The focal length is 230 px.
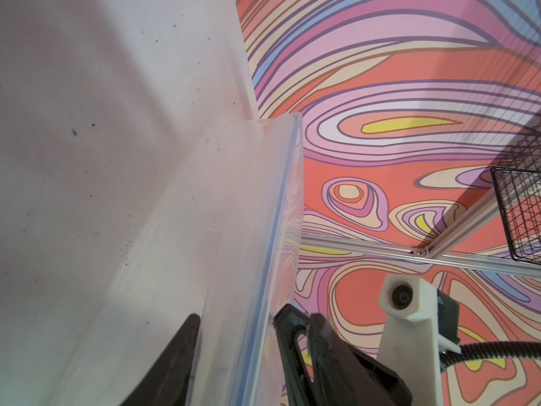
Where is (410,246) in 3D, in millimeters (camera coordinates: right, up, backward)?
(445, -130, -762)

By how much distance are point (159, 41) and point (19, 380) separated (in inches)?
6.86

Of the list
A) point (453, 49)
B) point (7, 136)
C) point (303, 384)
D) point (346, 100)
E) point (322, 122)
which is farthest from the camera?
point (322, 122)

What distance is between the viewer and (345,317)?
695mm

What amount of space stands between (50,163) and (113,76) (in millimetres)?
52

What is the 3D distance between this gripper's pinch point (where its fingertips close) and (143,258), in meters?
0.09

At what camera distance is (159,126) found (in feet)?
0.48

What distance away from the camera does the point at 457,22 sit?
282 mm

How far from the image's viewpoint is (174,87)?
0.519 feet

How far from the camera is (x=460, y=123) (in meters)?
0.39

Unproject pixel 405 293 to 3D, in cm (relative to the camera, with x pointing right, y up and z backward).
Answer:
(11.3, -7.2, -20.1)

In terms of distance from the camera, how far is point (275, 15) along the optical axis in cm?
29.1

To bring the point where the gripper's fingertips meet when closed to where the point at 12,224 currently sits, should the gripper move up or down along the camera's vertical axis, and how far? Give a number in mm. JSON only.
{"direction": "up", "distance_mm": 42}

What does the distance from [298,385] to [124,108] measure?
0.605ft

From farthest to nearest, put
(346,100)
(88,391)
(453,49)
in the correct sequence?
(346,100)
(453,49)
(88,391)

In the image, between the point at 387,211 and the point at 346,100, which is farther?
the point at 387,211

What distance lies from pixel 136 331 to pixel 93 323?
0.04 m

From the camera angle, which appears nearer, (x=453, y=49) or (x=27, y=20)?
(x=27, y=20)

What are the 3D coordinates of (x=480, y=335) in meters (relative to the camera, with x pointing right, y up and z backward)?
(0.551, -0.325, -0.639)

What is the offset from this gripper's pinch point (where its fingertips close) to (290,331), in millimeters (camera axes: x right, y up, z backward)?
(20, -31, -58)

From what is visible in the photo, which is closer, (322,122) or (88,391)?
(88,391)

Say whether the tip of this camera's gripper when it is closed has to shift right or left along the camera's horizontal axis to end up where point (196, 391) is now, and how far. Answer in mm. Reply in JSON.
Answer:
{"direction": "left", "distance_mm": 18}

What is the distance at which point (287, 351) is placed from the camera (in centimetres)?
14.9

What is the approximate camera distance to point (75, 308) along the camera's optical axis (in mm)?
101

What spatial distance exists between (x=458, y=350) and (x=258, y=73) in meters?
0.39

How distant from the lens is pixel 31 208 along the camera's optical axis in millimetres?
81

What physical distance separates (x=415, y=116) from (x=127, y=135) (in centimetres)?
42.8
